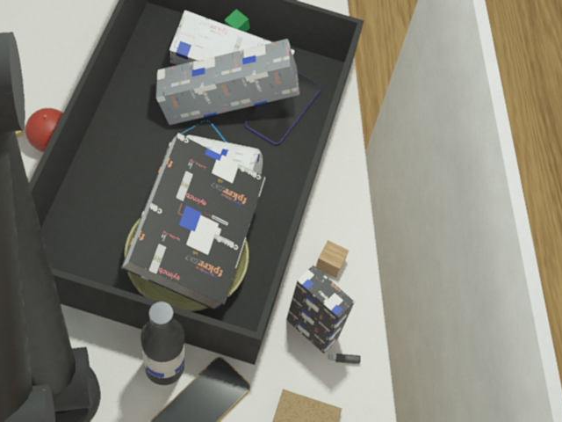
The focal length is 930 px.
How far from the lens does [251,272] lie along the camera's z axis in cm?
148.4

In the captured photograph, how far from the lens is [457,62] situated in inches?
64.76

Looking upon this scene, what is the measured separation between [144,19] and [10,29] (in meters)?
0.234

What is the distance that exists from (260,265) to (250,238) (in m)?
0.050

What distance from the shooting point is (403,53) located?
203.3cm

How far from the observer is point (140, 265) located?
129.5cm

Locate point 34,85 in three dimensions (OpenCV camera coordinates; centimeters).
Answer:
(-42.3, -21.5, 160.6)

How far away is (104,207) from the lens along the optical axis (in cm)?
151.2

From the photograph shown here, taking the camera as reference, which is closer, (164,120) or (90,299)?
(90,299)

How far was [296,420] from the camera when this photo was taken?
53.85 inches

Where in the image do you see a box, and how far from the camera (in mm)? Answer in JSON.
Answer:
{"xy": [319, 309], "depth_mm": 1325}

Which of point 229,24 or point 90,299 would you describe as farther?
point 229,24

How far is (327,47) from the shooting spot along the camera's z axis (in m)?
1.664

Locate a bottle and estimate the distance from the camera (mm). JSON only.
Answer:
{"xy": [162, 345], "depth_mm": 1254}

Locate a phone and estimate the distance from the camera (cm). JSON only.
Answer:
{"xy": [283, 112], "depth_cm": 161.5}

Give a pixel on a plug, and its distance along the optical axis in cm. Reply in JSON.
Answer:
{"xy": [345, 358], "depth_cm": 142.6}

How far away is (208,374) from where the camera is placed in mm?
1399

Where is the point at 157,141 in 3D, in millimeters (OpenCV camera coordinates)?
(-209, -118, 1576)

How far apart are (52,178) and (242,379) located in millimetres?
432

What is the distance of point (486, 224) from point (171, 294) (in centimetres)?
51.7
